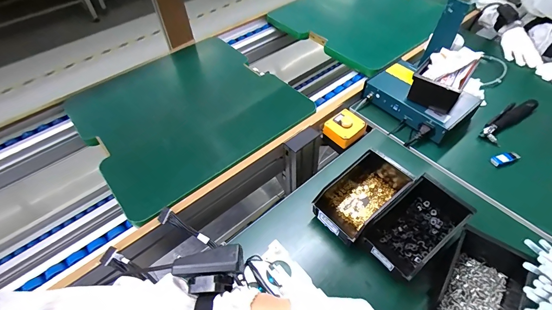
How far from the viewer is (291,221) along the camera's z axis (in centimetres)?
59.0

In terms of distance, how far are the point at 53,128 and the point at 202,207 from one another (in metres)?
0.45

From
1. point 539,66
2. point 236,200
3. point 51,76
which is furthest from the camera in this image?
point 51,76

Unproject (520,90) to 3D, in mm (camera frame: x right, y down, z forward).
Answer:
(691, -182, 833)

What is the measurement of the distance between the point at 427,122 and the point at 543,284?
14.70 inches

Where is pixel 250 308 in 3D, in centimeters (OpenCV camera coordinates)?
(-2.4, 14.6, 28.0)

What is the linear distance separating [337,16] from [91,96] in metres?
1.01

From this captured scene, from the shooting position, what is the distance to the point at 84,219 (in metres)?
0.96

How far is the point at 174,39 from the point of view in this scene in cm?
92.3

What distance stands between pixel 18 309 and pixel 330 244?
0.45 metres

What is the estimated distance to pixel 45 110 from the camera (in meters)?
0.74

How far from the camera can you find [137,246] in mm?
542

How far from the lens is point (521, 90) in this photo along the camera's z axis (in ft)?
2.74

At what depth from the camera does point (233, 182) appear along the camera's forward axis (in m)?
0.63

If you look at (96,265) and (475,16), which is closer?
(96,265)

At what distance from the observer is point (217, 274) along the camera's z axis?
293 millimetres

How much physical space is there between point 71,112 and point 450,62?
95.3 cm

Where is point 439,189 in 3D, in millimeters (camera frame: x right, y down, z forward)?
(308, 64, 556)

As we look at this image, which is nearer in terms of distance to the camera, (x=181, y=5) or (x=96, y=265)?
(x=96, y=265)

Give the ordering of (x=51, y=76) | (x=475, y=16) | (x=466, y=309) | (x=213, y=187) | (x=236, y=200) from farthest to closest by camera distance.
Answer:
1. (x=51, y=76)
2. (x=475, y=16)
3. (x=236, y=200)
4. (x=213, y=187)
5. (x=466, y=309)

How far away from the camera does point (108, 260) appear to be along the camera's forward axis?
50.1 cm

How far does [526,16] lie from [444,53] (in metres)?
0.56

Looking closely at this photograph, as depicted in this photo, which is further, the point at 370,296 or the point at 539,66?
the point at 539,66
